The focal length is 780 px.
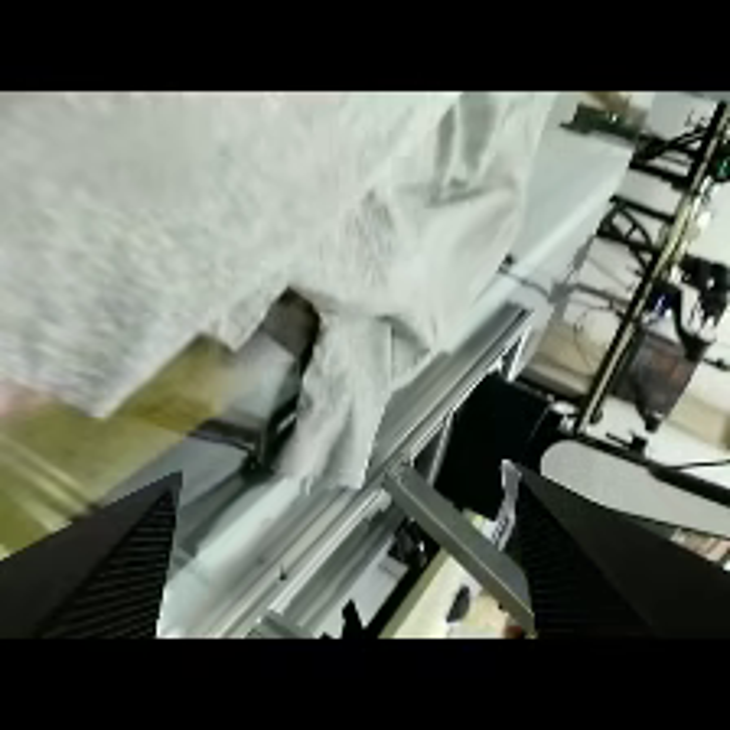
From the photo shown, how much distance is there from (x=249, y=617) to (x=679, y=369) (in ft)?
8.940

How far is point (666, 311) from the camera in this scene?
8.592ft

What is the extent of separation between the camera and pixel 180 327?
0.331 meters

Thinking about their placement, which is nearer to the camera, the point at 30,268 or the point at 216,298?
the point at 30,268

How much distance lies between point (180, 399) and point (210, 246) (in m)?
0.075

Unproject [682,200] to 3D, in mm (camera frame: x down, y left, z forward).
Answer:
(-548, -1059, 2418)

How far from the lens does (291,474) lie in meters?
0.506

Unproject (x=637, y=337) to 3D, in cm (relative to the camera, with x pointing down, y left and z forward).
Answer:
(-14.6, -108.3, 285.3)

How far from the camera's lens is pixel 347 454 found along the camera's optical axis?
21.33 inches

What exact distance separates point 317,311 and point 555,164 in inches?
16.63

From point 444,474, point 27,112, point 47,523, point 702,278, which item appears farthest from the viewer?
point 702,278

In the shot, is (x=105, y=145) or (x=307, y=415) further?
(x=307, y=415)

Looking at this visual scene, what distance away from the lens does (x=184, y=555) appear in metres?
0.434

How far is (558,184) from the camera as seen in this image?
814mm

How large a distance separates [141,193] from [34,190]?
46 millimetres

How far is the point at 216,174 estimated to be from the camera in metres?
0.304

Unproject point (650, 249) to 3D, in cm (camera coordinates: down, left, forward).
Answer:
(-42.4, -102.5, 258.5)

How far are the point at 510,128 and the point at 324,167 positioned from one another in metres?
0.252

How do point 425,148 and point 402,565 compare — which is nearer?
point 425,148

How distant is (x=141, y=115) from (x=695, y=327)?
267.2 centimetres

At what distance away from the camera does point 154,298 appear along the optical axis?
30.5 centimetres

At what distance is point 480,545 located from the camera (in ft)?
1.934

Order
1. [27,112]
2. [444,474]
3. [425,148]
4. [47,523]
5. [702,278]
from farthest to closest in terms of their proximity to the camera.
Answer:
[702,278], [444,474], [425,148], [47,523], [27,112]
